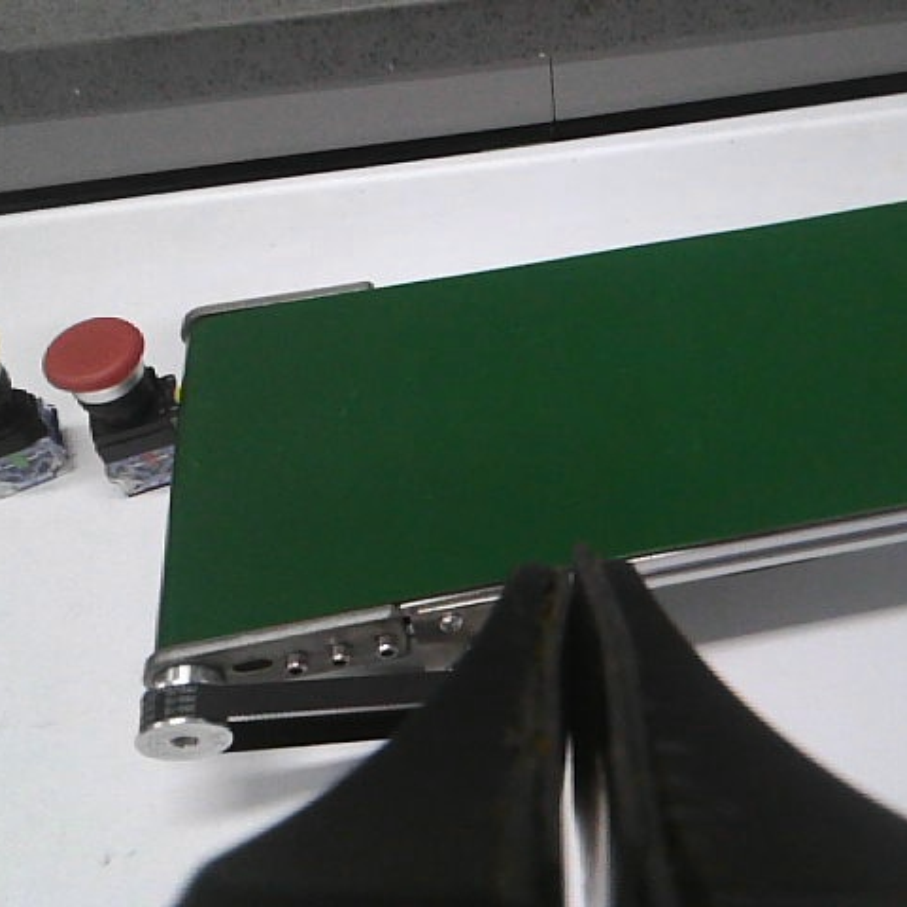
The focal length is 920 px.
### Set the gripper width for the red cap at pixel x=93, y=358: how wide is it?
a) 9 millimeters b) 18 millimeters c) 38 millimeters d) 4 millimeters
c

